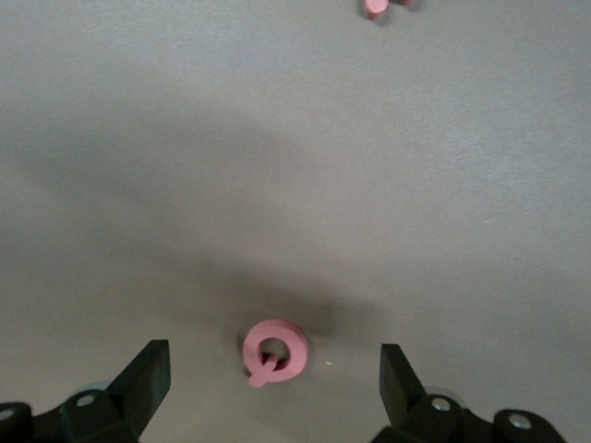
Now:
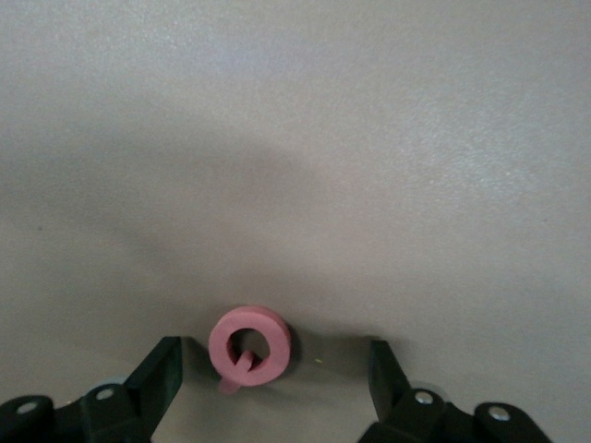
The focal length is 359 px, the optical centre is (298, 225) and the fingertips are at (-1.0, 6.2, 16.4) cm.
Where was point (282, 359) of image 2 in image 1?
[300, 361]
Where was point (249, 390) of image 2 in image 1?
[274, 384]
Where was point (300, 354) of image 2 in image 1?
[315, 357]
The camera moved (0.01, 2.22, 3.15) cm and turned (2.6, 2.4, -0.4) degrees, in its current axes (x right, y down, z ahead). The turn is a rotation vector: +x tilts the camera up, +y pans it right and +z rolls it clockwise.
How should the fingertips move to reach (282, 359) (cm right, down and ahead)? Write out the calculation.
In image 1: (300, 361)
Lens distortion: small
Without the rotation = (300, 361) rotated by (-2.6, -2.4, 0.4) degrees = (284, 380)
Shift in y = 380 - 359 = 21 px
Pixels from centre = 380 - 225 = 155 px
Depth = (focal length · move down - pixels from centre · move ahead) / shift = (359 · 2.22 - 155 · 3.15) / 21 = (796.98 - 488.25) / 21 = 308.73 / 21 = 14.7 cm
Right of the camera = (x - centre x) · depth / focal length = (282 - 298) · 14.7 / 359 = -0.7 cm
Down from the camera = (y - centre y) · depth / focal length = (359 - 225) · 14.7 / 359 = 5.5 cm
From the fingertips = (right, down, depth) - fingertips = (-0.7, 5.5, 14.7) - (-1.0, 6.2, 16.4) = (0.3, -0.7, -1.7) cm
Between the fingers? yes
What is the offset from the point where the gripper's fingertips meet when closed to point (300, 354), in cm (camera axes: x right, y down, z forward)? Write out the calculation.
In image 1: (315, 357)
Lens distortion: small
Without the rotation = (315, 357) rotated by (-2.6, -2.4, 0.4) degrees = (299, 376)
Shift in y = 376 - 354 = 22 px
Pixels from centre = 376 - 225 = 151 px
Depth = (focal length · move down - pixels from centre · move ahead) / shift = (359 · 2.22 - 151 · 3.15) / 22 = (796.98 - 475.65) / 22 = 321.33 / 22 = 14.6 cm
Right of the camera = (x - centre x) · depth / focal length = (300 - 298) · 14.6 / 359 = 0.1 cm
Down from the camera = (y - centre y) · depth / focal length = (354 - 225) · 14.6 / 359 = 5.2 cm
From the fingertips = (right, down, depth) - fingertips = (0.1, 5.2, 14.6) - (-1.0, 6.2, 16.4) = (1.1, -1.0, -1.8) cm
Between the fingers? maybe
